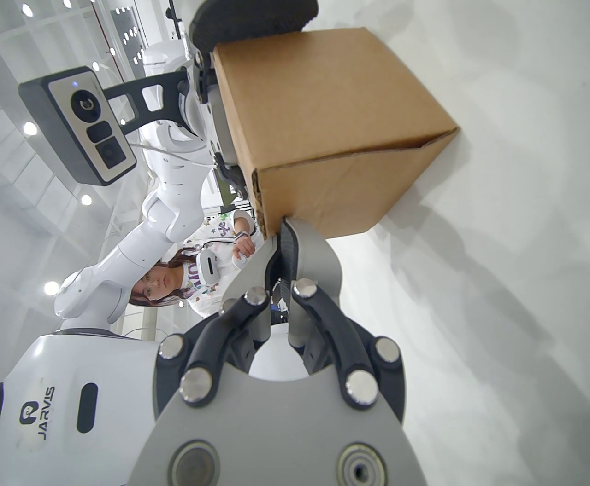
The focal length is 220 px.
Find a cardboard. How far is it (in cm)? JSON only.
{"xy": [334, 129], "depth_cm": 8.0}
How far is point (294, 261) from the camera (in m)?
0.096
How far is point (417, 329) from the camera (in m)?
0.135
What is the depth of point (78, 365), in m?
0.326
